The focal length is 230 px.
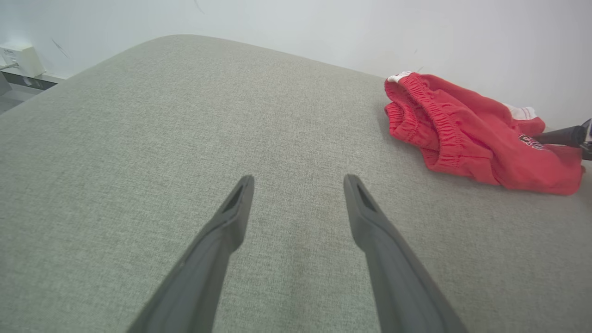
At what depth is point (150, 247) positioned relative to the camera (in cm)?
15.0

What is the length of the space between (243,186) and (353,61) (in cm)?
60.4

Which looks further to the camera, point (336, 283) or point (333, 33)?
point (333, 33)

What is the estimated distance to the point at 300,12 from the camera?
20.79 inches

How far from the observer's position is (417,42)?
0.54 metres

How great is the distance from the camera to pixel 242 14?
542 mm

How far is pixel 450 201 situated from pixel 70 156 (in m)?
0.34

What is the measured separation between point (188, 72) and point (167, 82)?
0.119 feet

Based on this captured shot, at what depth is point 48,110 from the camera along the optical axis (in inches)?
8.46

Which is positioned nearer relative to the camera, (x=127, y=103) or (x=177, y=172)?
(x=177, y=172)

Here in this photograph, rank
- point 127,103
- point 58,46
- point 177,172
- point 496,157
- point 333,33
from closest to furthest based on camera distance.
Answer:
point 177,172 < point 496,157 < point 127,103 < point 333,33 < point 58,46

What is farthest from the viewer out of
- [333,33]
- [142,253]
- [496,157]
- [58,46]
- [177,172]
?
[58,46]

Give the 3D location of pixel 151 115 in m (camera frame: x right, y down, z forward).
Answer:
(-0.146, -0.062, 0.222)

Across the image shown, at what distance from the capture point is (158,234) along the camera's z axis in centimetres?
15.5

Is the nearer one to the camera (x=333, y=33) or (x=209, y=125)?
(x=209, y=125)

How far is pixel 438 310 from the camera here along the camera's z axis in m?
0.05

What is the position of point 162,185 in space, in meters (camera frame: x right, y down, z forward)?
(-0.107, 0.007, 0.177)

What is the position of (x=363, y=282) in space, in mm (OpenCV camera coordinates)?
(48, 76, 160)

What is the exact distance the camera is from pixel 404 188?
21.1 centimetres

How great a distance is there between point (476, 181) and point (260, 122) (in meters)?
0.24

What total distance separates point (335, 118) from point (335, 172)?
8.5cm

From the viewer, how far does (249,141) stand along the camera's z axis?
0.711 ft

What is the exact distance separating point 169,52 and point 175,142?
0.719 feet
